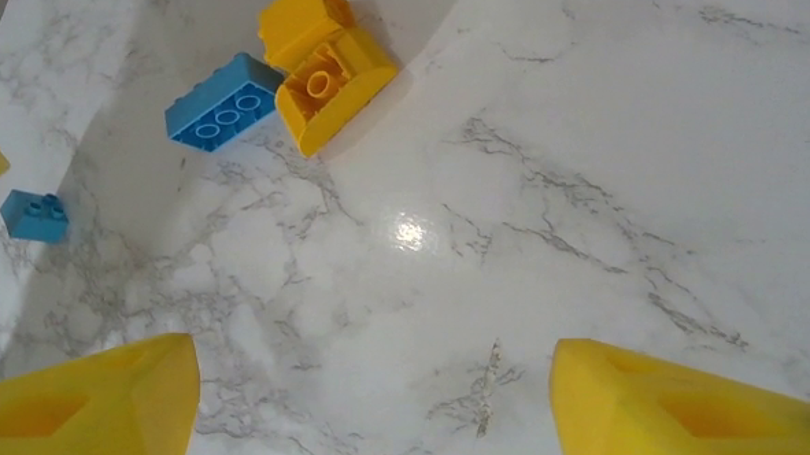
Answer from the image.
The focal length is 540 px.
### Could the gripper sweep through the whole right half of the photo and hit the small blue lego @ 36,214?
no

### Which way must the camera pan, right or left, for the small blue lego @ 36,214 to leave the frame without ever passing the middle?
right

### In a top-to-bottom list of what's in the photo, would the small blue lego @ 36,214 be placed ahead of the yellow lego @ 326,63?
no

